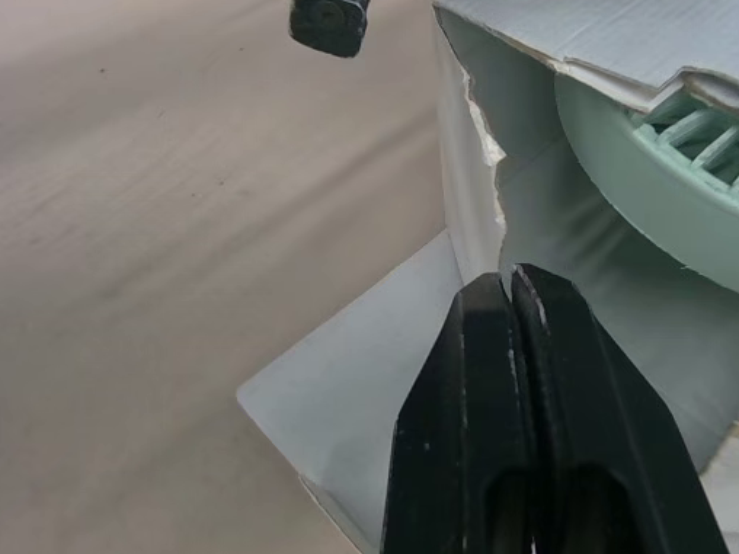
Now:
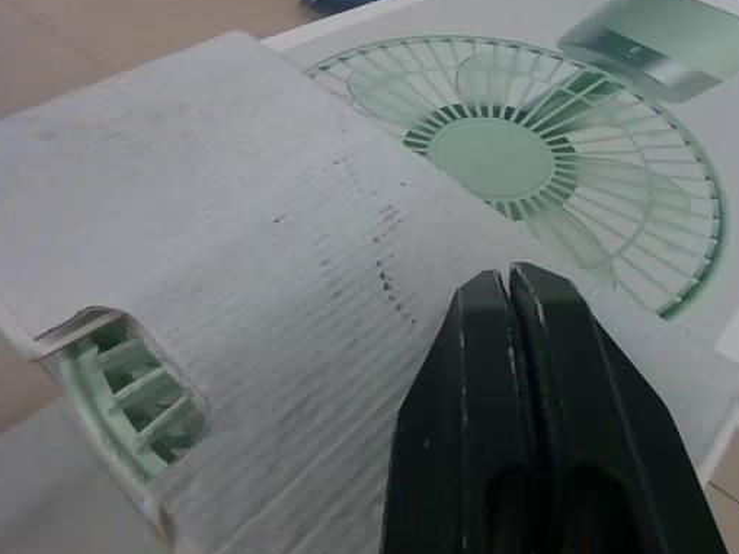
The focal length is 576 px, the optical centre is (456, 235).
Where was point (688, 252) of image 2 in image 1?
out of view
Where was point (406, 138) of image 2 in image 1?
out of view
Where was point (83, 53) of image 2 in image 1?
out of view
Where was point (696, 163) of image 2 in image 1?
out of view
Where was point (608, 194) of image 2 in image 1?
out of view
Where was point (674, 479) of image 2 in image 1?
on the gripper
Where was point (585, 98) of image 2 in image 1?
out of view
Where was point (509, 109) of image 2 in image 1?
out of view
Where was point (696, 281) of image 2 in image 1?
out of view
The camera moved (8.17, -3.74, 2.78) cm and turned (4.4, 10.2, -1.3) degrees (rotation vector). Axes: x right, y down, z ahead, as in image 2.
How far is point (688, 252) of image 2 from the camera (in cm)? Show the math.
Same point in image 1: out of view, so can't triangulate
Depth by eye: about 12.5 cm
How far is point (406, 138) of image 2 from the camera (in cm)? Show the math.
Same point in image 1: out of view, so can't triangulate
Depth by eye: about 14.0 cm
